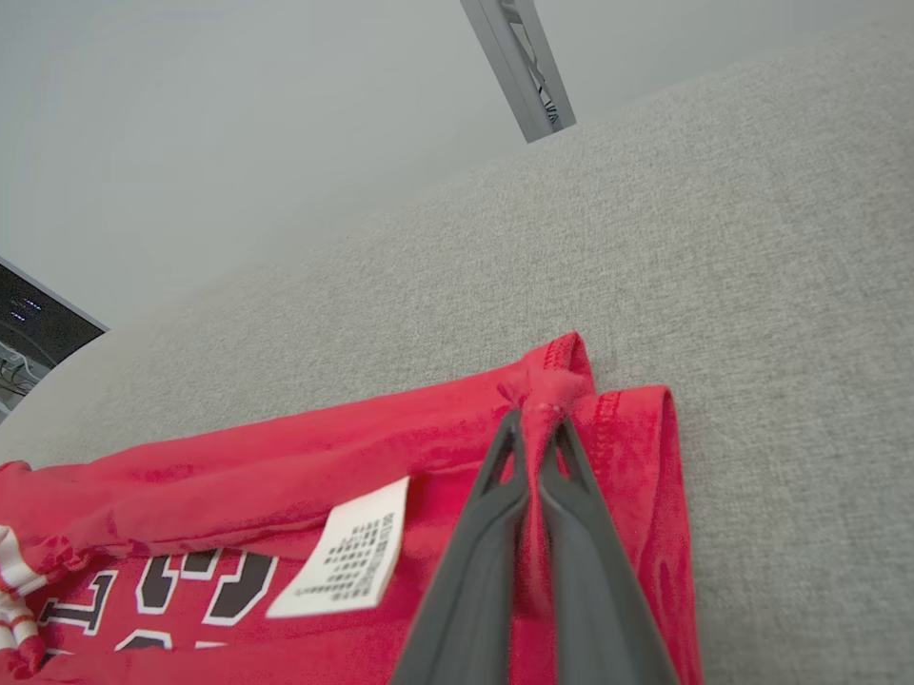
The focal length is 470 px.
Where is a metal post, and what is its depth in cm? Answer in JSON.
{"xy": [521, 68], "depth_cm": 53.3}
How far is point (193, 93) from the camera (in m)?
0.588
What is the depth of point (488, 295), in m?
0.216
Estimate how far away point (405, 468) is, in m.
0.141
